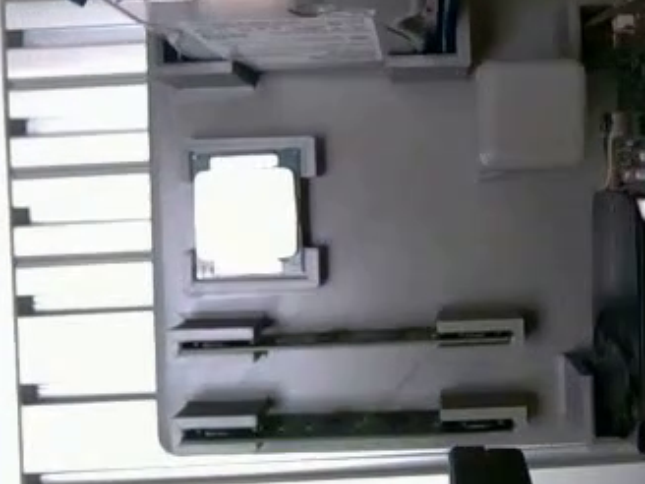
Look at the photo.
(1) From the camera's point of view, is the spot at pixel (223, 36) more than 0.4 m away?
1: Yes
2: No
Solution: 2: No
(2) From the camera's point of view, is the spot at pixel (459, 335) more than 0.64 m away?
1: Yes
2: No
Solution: 2: No
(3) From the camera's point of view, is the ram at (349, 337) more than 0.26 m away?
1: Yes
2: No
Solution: 1: Yes
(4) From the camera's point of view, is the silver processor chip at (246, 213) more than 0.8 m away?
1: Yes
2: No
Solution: 2: No
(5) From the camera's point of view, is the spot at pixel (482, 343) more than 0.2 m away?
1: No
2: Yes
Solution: 2: Yes
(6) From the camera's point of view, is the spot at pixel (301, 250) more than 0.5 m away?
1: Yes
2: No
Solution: 2: No
